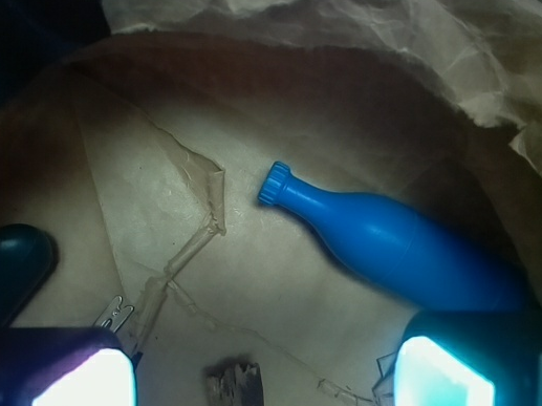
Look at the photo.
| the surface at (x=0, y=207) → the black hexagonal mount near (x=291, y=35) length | Black hexagonal mount not found. |
| blue bottle (x, y) | (x=389, y=243) |
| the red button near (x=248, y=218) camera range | Not visible. |
